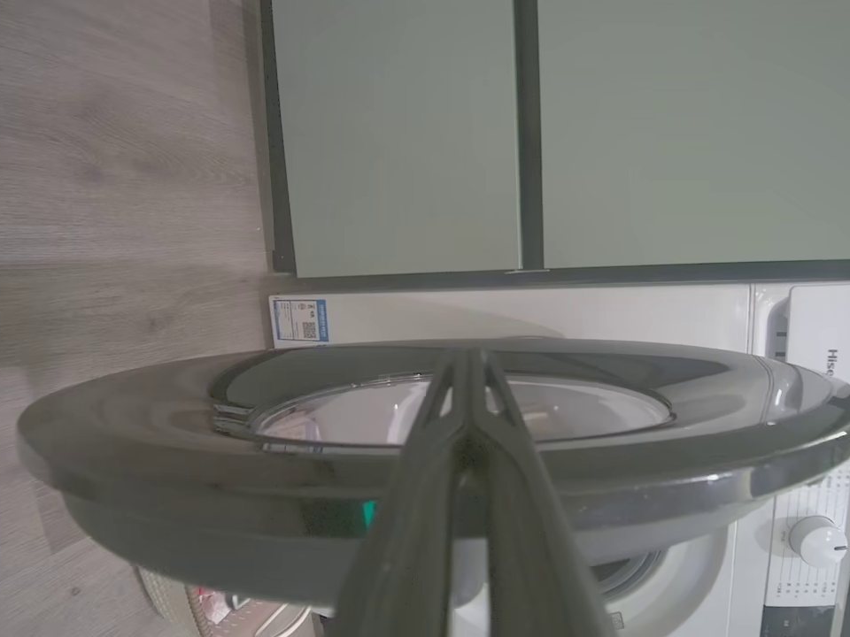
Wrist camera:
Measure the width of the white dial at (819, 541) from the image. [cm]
6.7 cm

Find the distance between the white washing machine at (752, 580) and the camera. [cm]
54.0 cm

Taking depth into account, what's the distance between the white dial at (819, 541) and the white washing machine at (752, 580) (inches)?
4.0 in

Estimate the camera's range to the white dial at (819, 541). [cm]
49.3 cm

